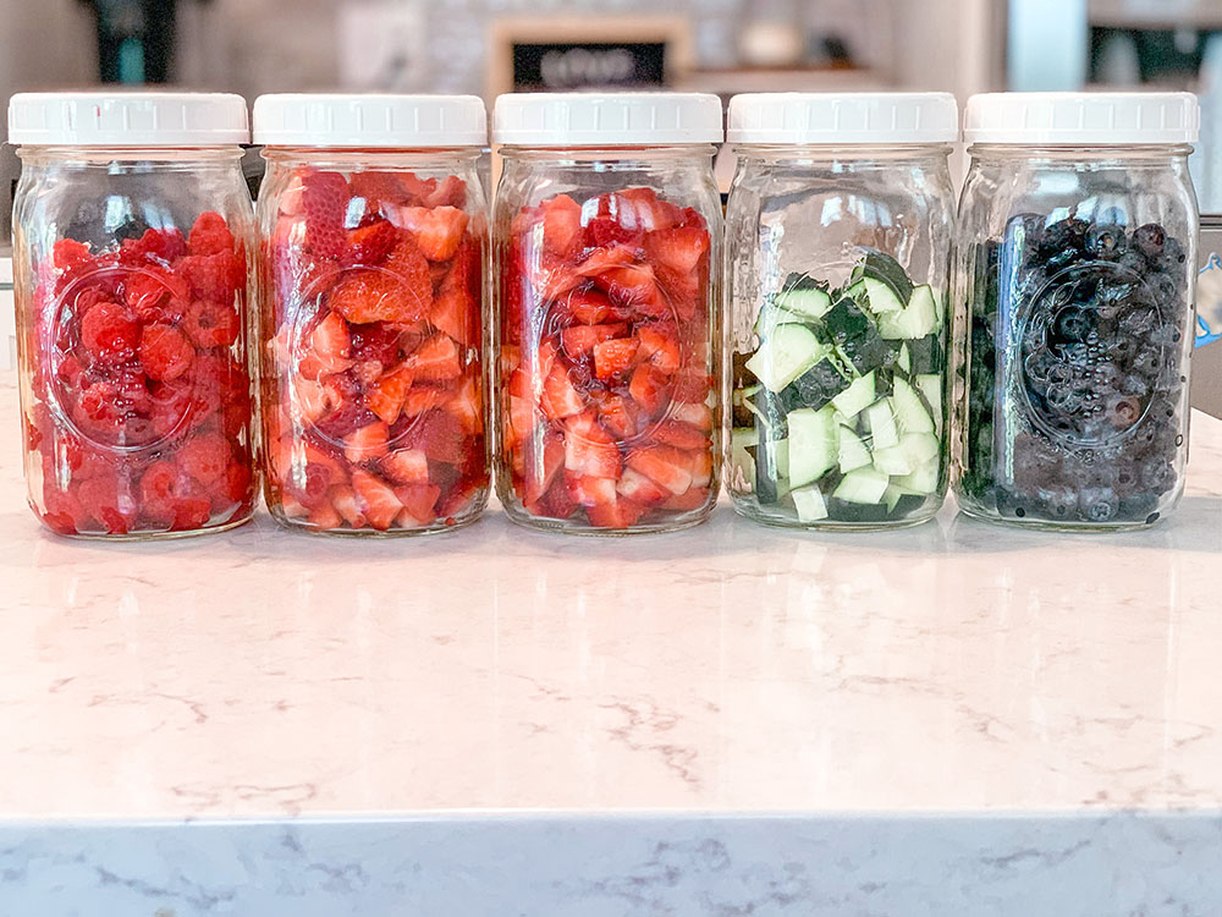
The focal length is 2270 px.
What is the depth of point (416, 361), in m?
0.893
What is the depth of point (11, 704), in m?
0.718
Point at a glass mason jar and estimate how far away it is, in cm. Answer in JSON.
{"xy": [133, 313], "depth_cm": 88.4}
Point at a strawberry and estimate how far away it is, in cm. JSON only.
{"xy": [325, 213], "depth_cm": 89.1}
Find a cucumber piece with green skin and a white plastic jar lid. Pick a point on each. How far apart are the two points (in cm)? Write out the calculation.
Cucumber piece with green skin: pixel (785, 356), depth ≈ 90.8 cm
White plastic jar lid: pixel (1083, 117), depth ≈ 88.8 cm
Gap in the image plane ≈ 14.7 cm
Depth gap = 90.8 - 88.8 = 2.0 cm
Total distance = √(gap in the image plane² + depth gap²) = √(14.7² + 2.0²) = 14.8 cm
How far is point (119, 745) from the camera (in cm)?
69.0
